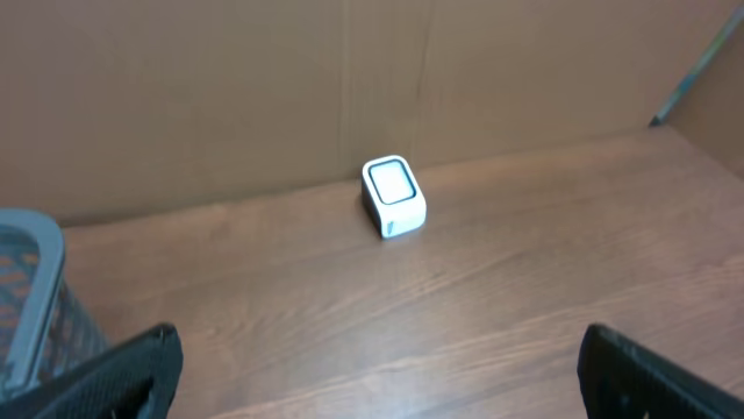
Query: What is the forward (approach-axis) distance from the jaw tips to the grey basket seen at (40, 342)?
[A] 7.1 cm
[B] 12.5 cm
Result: [B] 12.5 cm
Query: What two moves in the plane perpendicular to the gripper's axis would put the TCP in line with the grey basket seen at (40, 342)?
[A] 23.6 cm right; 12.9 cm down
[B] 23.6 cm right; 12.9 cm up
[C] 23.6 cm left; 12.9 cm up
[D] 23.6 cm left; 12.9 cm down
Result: [D] 23.6 cm left; 12.9 cm down
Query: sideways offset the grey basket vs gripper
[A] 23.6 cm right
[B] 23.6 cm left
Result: [B] 23.6 cm left
